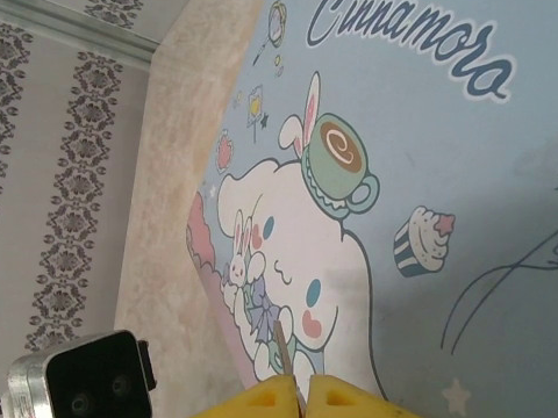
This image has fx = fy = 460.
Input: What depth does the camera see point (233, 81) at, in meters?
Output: 0.415 m
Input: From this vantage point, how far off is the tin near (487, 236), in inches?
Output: 3.1 in
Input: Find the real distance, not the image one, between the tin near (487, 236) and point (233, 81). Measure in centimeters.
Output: 36.4 cm
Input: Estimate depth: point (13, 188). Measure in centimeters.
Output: 68.1 cm
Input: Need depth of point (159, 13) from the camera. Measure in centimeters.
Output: 71.1 cm
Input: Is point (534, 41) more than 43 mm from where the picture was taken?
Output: Yes
